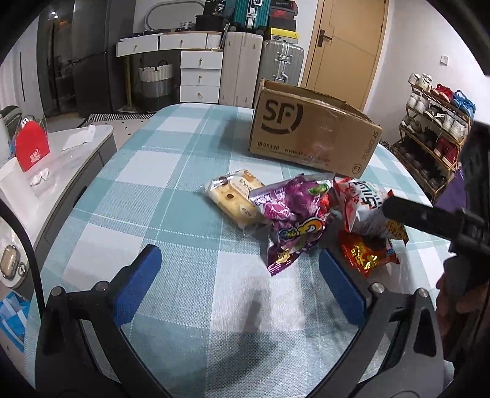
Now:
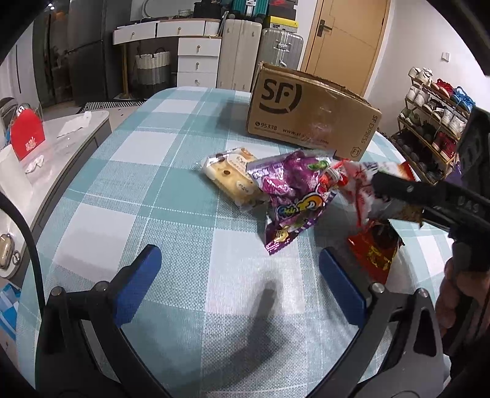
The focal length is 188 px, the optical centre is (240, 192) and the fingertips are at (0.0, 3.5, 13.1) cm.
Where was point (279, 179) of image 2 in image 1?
[280, 205]
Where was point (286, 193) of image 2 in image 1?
[287, 218]
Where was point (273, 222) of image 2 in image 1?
[274, 244]
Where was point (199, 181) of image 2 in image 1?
[203, 204]
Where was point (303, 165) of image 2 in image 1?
[304, 189]
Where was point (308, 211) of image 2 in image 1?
[309, 234]
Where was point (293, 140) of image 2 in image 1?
[295, 159]
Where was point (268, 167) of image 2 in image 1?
[269, 193]
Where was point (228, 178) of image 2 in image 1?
[231, 202]
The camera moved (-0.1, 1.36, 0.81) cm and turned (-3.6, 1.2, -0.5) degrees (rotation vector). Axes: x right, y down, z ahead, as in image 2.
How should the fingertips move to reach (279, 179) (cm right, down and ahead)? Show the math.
In image 1: (280, 205)
Lens distortion: small
Corrected for the turn = (280, 205) rotated by (3.6, -1.2, 0.5) degrees = (276, 193)
Disparity in y = 193 - 179 = 14 px
Pixels from centre = 193 - 192 = 1 px
Depth = (focal length * move down - pixels from centre * move ahead) / disparity = (188 * 1.36 - 1 * 0.81) / 14 = (255.68 - 0.81) / 14 = 254.87 / 14 = 18.2 cm
Right of the camera = (x - centre x) * depth / focal length = (279 - 240) * 18.2 / 188 = 3.8 cm
Down from the camera = (y - centre y) * depth / focal length = (179 - 192) * 18.2 / 188 = -1.3 cm
From the fingertips = (right, down, depth) - fingertips = (3.8, -1.3, 18.2) - (0.0, 3.5, 13.1) = (3.8, -4.8, 5.1) cm
Between the fingers? no
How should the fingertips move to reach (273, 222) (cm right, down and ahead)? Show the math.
In image 1: (274, 244)
Lens distortion: too large to triangulate
Depth: about 18.7 cm
Right of the camera = (x - centre x) * depth / focal length = (273 - 240) * 18.7 / 188 = 3.3 cm
Down from the camera = (y - centre y) * depth / focal length = (222 - 192) * 18.7 / 188 = 3.0 cm
From the fingertips = (right, down, depth) - fingertips = (3.3, 3.0, 18.7) - (0.0, 3.5, 13.1) = (3.3, -0.5, 5.6) cm
Between the fingers? no
